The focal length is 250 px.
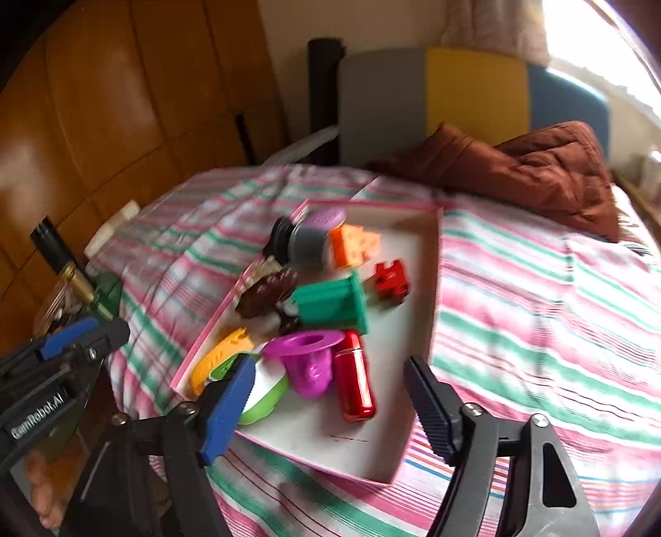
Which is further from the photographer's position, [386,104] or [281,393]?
[386,104]

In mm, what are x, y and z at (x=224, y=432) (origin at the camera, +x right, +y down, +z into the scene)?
(-36, 50, 73)

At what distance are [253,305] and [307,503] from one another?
16.4 cm

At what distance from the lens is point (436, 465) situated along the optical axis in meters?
0.131

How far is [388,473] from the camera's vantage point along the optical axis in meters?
0.132

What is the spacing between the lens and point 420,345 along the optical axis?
198 millimetres

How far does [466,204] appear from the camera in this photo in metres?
0.336

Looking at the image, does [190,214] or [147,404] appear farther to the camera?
[190,214]

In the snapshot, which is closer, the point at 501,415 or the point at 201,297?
the point at 501,415

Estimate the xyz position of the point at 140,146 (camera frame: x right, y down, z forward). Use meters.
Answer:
(-0.713, -0.540, 0.645)

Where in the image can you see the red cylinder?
(355, 376)

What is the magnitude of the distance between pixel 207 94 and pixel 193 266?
100.9 cm

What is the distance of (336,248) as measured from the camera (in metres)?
0.243

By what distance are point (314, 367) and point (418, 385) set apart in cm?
8.6

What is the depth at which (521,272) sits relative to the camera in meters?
0.237

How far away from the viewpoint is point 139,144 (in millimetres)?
641

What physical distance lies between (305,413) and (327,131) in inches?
40.36

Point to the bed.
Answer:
(537, 310)

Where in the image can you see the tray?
[434,264]

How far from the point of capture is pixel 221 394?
0.081m
